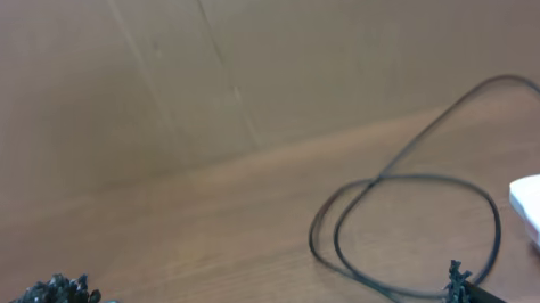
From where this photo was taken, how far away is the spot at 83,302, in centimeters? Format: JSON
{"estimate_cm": 9.3}
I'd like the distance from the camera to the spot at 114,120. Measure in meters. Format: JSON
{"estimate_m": 0.697}
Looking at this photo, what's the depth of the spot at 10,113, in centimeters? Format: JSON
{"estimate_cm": 71.3}
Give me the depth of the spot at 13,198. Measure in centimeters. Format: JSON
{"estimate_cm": 82.1}
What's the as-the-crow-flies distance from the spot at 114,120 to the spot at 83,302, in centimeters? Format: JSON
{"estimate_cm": 66.0}
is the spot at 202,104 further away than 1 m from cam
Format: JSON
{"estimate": false}
